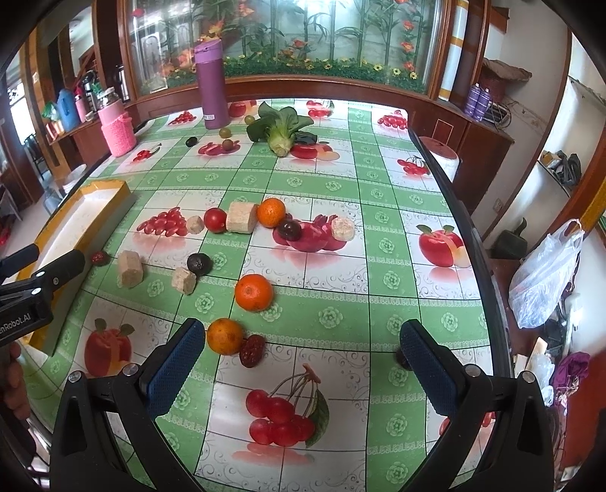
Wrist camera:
**The orange at column 253, row 294 is fixed. To meet it, should the purple bottle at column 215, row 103 go farther from the camera or closer to the camera? Select one of those two.
[A] closer
[B] farther**
A

**is a 5 cm opening between the fingers wide enough for the orange at column 253, row 294?
[A] No
[B] Yes**
B

**Image question: is the orange at column 253, row 294 up or down from the purple bottle?
[A] up
[B] down**
B

